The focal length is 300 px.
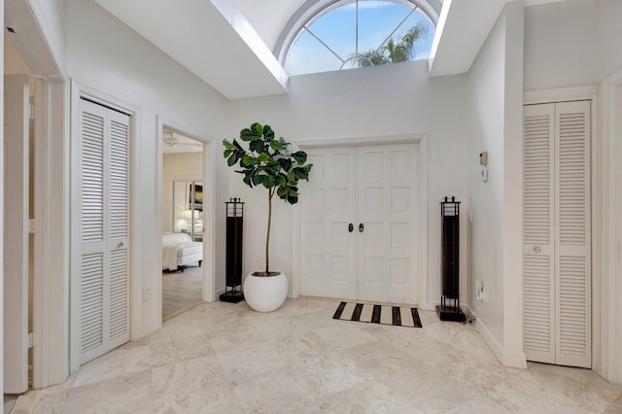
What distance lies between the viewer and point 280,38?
420 cm

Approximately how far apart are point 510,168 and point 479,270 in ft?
3.65

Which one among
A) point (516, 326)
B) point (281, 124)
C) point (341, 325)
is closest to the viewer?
point (516, 326)

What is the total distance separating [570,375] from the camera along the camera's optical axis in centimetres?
220

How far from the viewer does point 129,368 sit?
7.39ft

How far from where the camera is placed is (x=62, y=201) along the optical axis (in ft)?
6.88

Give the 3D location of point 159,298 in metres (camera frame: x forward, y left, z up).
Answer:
(3.00, 1.51, -0.92)

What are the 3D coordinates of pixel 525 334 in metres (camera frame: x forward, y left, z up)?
(2.43, -1.73, -1.03)

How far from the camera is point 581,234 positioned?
7.59 feet

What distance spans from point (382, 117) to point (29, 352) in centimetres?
386

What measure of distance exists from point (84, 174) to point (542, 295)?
3.71 meters

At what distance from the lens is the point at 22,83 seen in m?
1.98

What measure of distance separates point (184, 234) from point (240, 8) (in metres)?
4.79

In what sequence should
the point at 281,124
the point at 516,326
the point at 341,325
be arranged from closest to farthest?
the point at 516,326 → the point at 341,325 → the point at 281,124

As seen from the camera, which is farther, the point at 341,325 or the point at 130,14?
the point at 341,325

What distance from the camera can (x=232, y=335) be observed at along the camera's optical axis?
2.83m

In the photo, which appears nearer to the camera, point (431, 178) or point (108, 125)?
point (108, 125)

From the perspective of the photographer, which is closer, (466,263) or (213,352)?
(213,352)

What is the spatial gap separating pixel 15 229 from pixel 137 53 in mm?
1774

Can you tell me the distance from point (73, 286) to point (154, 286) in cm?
81

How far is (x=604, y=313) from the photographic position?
2.20m

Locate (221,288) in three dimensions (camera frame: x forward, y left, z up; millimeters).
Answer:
(4031, 1205, -1088)

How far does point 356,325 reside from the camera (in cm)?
310
